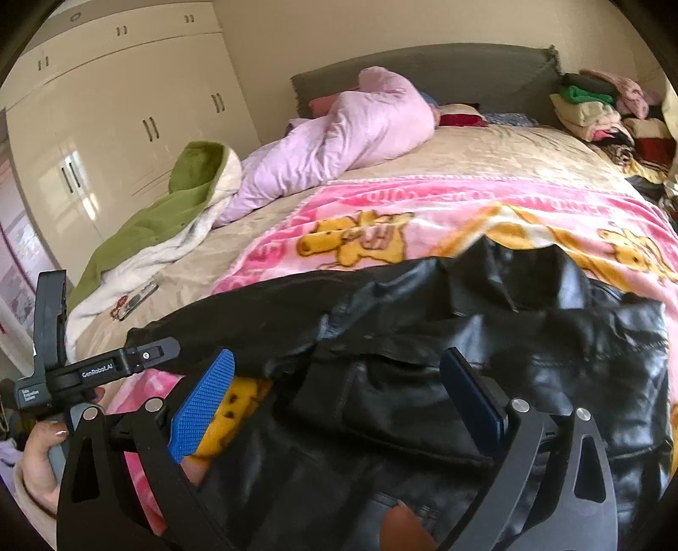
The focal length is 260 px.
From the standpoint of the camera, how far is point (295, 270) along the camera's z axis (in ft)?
1.405

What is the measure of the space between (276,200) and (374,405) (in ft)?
2.536

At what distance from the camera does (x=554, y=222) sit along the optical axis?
339mm

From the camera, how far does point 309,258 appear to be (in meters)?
0.450

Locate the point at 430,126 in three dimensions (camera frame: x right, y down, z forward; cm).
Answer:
(40.2, -65.5, 92.8)

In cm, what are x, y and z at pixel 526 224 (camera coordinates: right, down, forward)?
(32.3, -9.2, 35.1)

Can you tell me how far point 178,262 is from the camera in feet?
2.188

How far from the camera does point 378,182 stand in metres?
0.648

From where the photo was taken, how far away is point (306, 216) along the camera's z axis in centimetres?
57.0

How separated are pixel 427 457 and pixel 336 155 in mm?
813

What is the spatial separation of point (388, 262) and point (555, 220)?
0.336m

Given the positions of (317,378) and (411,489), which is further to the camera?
(317,378)

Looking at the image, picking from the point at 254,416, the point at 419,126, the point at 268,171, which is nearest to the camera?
the point at 254,416

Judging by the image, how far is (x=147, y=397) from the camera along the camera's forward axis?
0.269m

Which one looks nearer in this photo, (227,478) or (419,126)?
(227,478)

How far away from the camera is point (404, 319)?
0.276m

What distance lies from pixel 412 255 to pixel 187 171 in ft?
2.476
